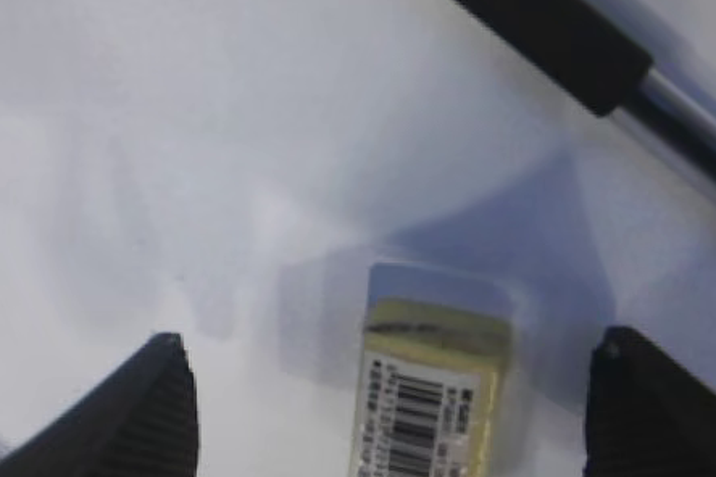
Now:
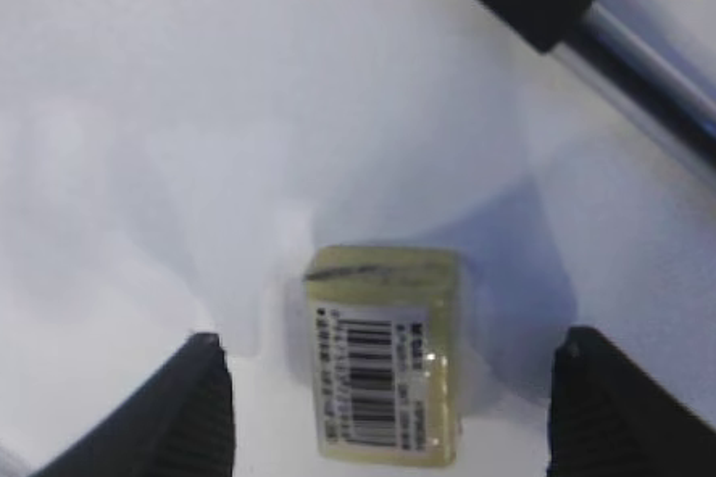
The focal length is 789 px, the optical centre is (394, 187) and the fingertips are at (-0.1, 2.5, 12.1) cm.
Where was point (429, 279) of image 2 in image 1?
[486, 349]
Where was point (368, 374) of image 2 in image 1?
[411, 429]
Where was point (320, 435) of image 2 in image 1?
out of view
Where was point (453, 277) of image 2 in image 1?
[507, 349]
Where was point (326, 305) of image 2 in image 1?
[383, 358]
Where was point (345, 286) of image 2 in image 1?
[404, 342]
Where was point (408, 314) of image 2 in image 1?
[461, 380]
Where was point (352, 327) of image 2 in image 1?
[404, 383]
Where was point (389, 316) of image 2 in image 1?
[442, 379]
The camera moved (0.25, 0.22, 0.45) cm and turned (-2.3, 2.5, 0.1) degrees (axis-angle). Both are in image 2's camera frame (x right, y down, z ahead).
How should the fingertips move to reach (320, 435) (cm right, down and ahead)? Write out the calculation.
Same point in image 1: out of view, so can't triangulate
Depth by eye: about 12.7 cm
Right of the camera = (x - centre x) * depth / focal length = (320 - 394) * 12.7 / 789 = -1.2 cm
Down from the camera = (y - centre y) * depth / focal length = (435 - 187) * 12.7 / 789 = 4.0 cm
Offset = (right, down, depth) - fingertips = (-1.2, 4.0, 12.7) - (-0.1, 2.5, 12.1) = (-1.1, 1.5, 0.6) cm
Between the fingers? maybe
